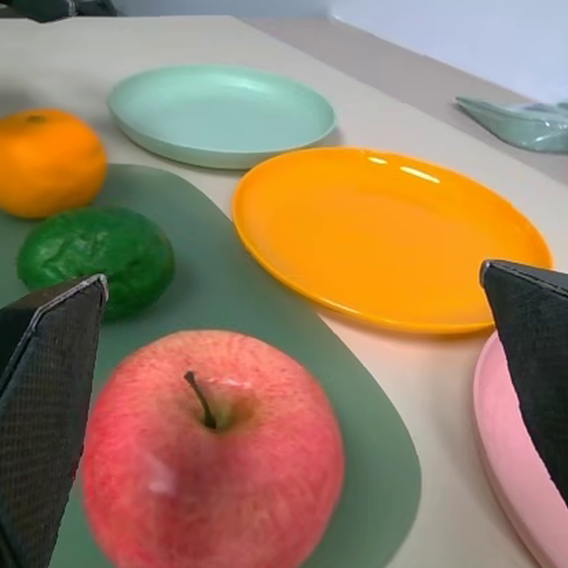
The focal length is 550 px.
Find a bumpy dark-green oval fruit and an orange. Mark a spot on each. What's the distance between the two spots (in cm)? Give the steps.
Bumpy dark-green oval fruit: at (114, 242), depth ≈ 25.4 cm
Orange: at (37, 160), depth ≈ 30.2 cm
Difference across the image ≈ 7.2 cm
Depth difference = 30.2 − 25.4 = 4.8 cm
Distance = √(difference across the image² + depth difference²) = √(7.2² + 4.8²) = 8.7 cm
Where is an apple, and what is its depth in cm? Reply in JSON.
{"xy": [215, 457], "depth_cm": 13.8}
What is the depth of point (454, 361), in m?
0.270
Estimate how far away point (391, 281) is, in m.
0.315
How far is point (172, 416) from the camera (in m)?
0.147
